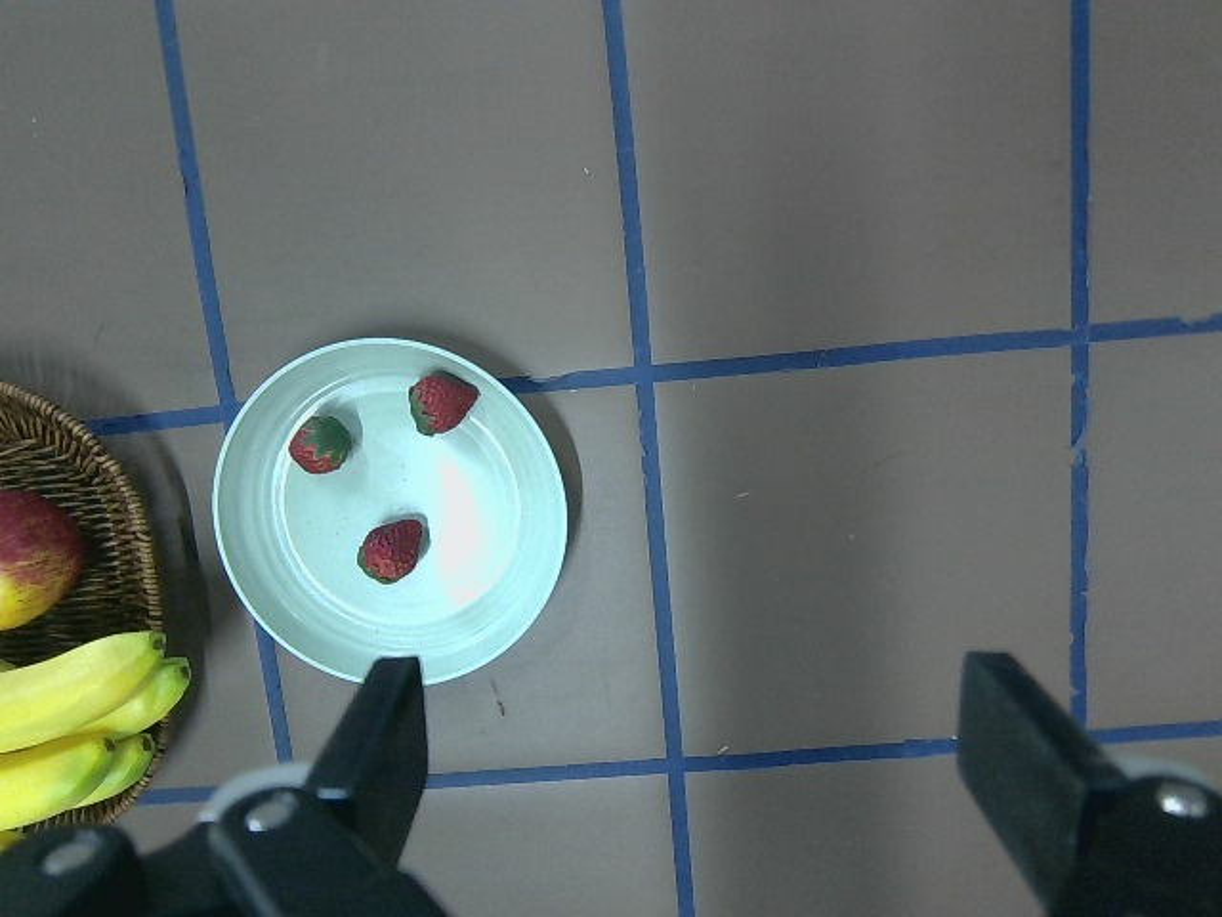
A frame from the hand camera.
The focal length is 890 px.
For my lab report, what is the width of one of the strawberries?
0.031m
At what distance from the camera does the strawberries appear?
0.478m
